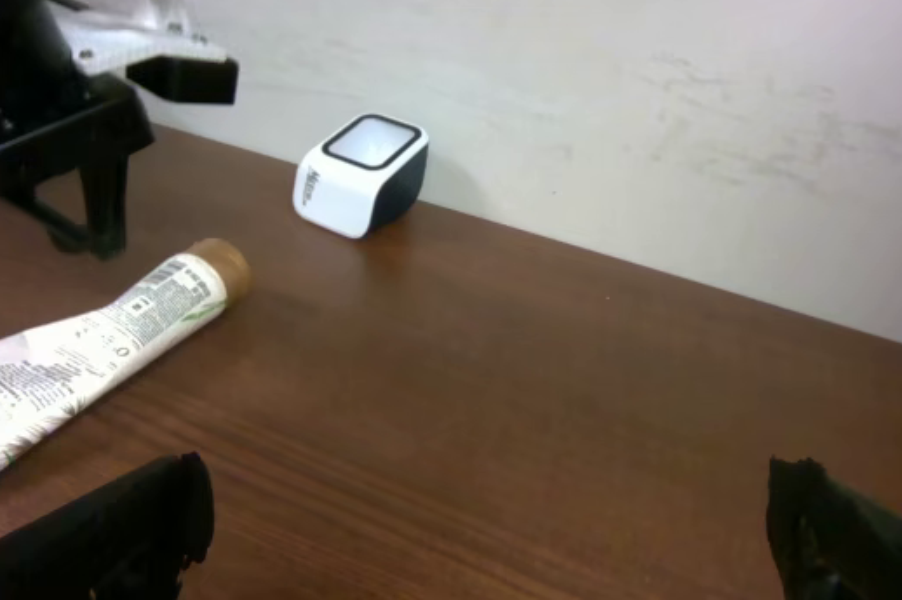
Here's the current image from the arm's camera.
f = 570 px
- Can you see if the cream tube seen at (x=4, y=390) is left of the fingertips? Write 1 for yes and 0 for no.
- 1
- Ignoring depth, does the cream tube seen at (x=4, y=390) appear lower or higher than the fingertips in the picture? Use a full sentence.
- The cream tube seen at (x=4, y=390) is higher in the picture.
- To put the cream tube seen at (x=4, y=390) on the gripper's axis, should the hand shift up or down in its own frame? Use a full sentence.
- In the gripper's own frame, the vertical direction toward the cream tube seen at (x=4, y=390) is down.
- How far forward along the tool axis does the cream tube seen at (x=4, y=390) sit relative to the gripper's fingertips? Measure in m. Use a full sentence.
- For the fingertips to be even with the cream tube seen at (x=4, y=390), the arm must advance 0.152m.
